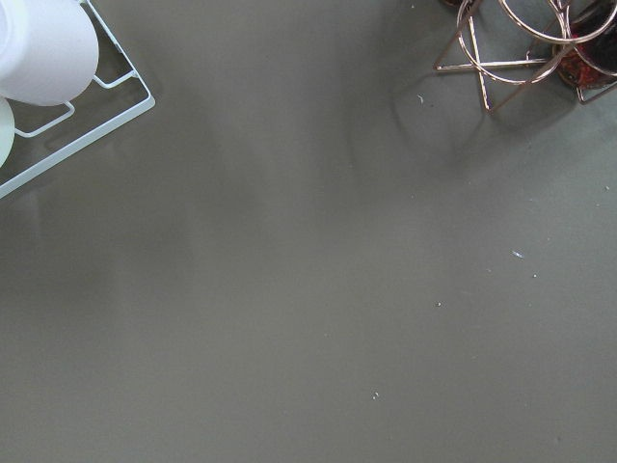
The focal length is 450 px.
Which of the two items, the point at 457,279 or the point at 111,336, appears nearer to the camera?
the point at 111,336

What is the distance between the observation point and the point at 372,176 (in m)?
0.380

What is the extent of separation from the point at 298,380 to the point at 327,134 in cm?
20.4

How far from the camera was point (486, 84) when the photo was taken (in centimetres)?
39.9

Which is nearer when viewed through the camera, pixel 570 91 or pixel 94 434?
pixel 94 434

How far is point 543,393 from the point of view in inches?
14.41

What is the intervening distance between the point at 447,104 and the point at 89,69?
0.284m

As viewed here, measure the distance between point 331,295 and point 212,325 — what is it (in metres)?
0.097

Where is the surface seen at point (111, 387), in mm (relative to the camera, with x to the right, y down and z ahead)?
(-152, 118, 344)

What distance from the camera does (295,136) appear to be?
1.248 ft

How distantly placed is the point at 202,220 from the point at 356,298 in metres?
0.140

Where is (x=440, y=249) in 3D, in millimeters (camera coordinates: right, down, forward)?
(110, 13, 376)

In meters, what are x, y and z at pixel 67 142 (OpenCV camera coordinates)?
(-0.197, -0.075, 0.366)

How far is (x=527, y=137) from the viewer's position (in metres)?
0.395

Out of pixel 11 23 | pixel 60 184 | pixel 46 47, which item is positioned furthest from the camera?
pixel 60 184

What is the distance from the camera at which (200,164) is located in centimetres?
37.2

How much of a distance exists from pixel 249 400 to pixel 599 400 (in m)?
0.287

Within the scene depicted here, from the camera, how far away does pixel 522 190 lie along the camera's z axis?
0.388 meters

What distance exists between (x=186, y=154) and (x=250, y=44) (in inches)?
4.39

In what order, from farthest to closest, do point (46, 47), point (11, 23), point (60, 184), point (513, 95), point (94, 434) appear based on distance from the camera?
point (513, 95)
point (60, 184)
point (94, 434)
point (46, 47)
point (11, 23)

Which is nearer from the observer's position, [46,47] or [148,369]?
[46,47]

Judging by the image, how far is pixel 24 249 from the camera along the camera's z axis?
0.353 metres

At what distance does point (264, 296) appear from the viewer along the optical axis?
0.361 m
